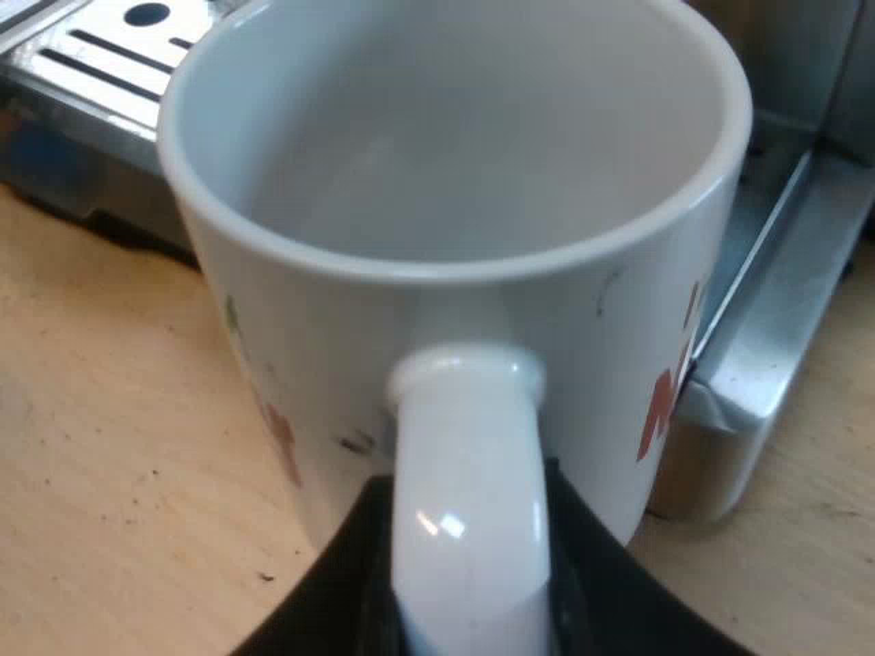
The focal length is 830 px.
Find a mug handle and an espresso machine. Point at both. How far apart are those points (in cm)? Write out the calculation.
Mug handle: pixel (469, 506), depth ~ 9.0 cm
Espresso machine: pixel (822, 47), depth ~ 26.0 cm
Difference in the image plane ~ 15.7 cm
Depth difference = 26.0 - 9.0 = 17.0 cm
Straight-line distance = sqrt(difference in the image plane**2 + depth difference**2) = sqrt(15.7**2 + 17.0**2) = 23.1 cm
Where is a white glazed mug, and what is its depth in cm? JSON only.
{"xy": [454, 205], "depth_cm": 18.4}
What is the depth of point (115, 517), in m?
0.267
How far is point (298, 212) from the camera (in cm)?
16.7
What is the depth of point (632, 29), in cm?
14.2
